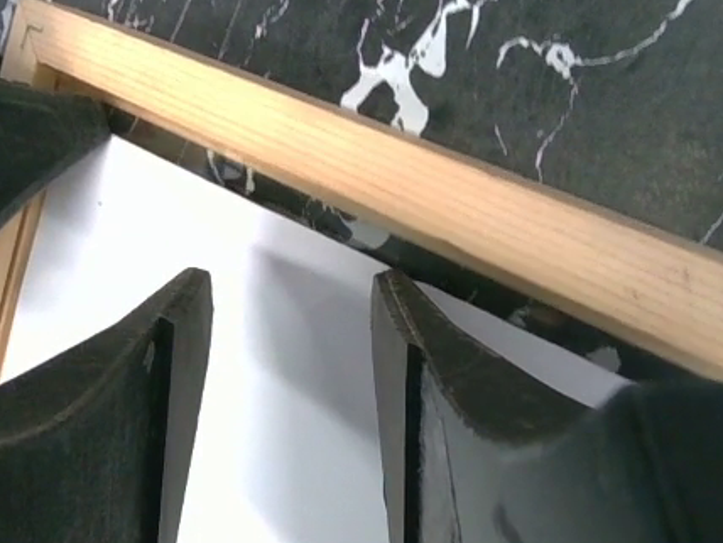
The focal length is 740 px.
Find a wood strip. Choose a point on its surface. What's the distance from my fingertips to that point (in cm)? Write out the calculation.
Where the fingertips would meet: pixel (287, 284), depth: about 14.9 cm
Wood strip: pixel (715, 312), depth: about 11.1 cm
Ahead = object depth - fingertip depth = 11.1 - 14.9 = -3.8 cm
Right of the fingertips: about 6.7 cm
Down from the fingertips: about 0.0 cm
Total distance = sqrt(ahead^2 + right^2 + down^2) = sqrt((-3.8)^2 + 6.7^2 + 0.0^2) = 7.7 cm
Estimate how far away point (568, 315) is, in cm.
14.0
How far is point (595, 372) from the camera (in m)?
0.135
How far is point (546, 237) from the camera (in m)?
0.124
